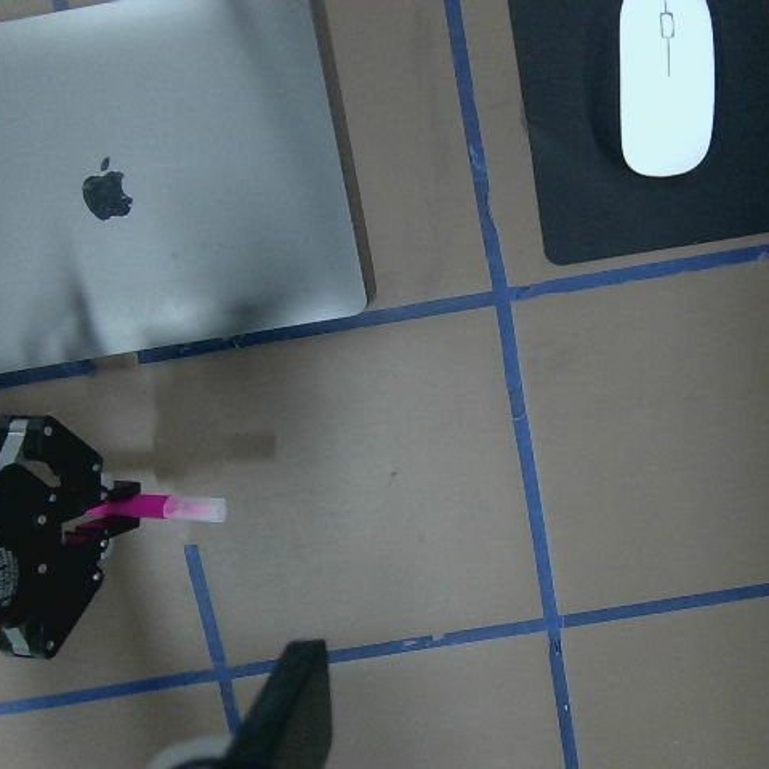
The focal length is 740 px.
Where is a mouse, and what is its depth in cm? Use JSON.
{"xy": [668, 52], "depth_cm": 44.5}
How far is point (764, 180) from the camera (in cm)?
47.9
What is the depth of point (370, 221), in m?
0.48
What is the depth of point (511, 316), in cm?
49.5
